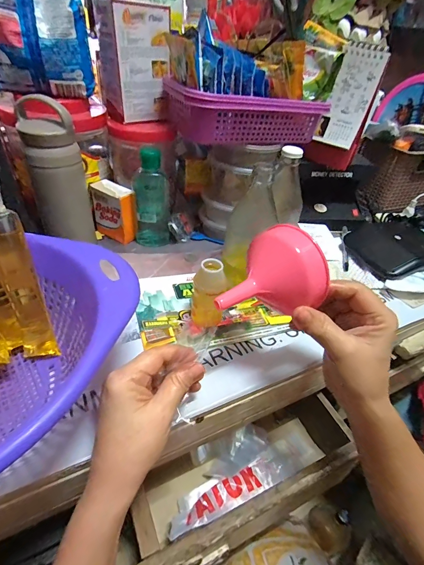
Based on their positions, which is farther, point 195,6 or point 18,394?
point 195,6

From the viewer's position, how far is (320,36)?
0.443 m

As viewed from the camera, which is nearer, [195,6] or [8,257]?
[8,257]

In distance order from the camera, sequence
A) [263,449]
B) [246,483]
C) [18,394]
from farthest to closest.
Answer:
[263,449] → [246,483] → [18,394]

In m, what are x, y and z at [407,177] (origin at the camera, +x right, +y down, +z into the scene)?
(0.408, -0.219, 0.631)

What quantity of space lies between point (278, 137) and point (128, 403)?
0.398 metres

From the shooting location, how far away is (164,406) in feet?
0.798

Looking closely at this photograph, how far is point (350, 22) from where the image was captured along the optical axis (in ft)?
2.201

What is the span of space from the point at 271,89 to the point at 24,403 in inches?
17.66

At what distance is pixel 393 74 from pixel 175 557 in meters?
1.097

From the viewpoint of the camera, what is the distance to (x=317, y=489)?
0.343 m

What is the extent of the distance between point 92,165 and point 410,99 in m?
0.741

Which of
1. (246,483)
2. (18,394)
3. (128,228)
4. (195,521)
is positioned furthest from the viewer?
(128,228)

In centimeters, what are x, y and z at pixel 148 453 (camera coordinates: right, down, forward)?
(-4.8, 12.9, 22.7)

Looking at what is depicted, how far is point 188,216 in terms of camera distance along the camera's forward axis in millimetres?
575

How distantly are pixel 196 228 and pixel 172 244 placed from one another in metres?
0.076

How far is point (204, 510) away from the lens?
349 millimetres

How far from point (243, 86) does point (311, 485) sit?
47.8cm

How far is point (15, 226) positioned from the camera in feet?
0.977

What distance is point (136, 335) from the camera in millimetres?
363

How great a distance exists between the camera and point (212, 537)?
0.299 meters

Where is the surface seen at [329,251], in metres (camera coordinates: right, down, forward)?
(0.205, -0.054, 0.529)

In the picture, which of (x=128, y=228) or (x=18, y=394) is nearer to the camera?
(x=18, y=394)
